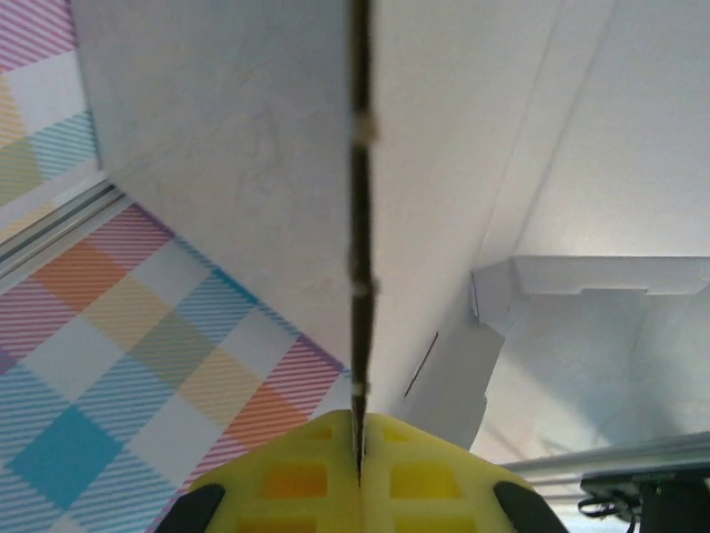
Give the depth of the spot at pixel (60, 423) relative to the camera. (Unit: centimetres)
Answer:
53.9
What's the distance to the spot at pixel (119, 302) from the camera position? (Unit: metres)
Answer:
0.631
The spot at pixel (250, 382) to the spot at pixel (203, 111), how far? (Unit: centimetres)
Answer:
38.8
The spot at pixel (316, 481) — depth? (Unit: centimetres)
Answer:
7.1
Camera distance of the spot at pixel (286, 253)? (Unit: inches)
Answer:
20.5
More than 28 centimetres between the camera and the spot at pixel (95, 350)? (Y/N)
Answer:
Y
